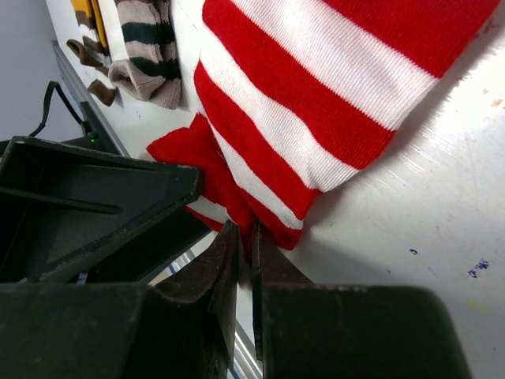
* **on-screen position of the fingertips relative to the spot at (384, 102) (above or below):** below
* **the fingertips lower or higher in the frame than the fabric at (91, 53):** lower
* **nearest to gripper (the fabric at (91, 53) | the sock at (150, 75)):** the sock
